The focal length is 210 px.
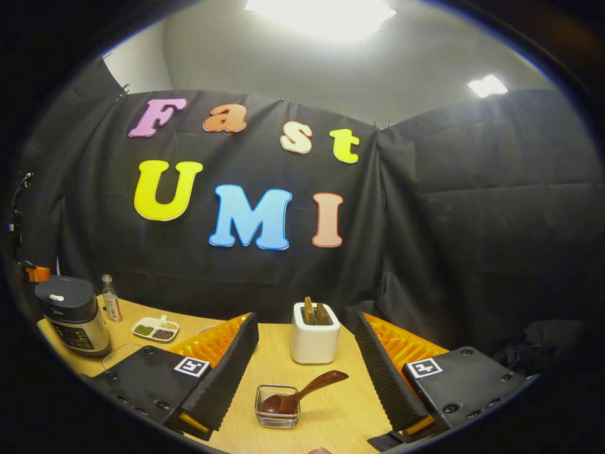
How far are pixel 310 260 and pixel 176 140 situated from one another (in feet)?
3.299

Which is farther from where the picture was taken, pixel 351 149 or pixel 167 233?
pixel 351 149

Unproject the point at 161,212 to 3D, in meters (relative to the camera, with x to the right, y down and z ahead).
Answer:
(-0.639, -0.079, 0.739)

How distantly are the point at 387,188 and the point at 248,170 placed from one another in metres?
0.834

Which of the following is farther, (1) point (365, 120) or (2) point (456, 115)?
(1) point (365, 120)

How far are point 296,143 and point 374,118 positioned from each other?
0.969 meters

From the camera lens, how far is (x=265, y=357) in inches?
18.41

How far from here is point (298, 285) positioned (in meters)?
0.930

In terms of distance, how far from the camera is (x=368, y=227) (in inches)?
43.26

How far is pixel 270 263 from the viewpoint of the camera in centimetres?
89.9

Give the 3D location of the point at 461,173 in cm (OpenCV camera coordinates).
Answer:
(74.6, -29.6, 69.2)

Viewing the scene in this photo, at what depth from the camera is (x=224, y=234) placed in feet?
2.736

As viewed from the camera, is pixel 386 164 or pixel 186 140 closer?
pixel 186 140

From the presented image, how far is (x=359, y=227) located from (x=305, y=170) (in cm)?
46.4

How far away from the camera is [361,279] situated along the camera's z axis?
1020 millimetres

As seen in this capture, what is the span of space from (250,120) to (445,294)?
4.750 feet

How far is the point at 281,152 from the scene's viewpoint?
1.025 m

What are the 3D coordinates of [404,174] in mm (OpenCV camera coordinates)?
(601, -357, 1039)

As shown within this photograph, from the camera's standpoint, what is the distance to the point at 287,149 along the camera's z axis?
1043mm

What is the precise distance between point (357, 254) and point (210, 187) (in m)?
0.839

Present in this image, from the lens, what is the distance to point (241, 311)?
2.681ft
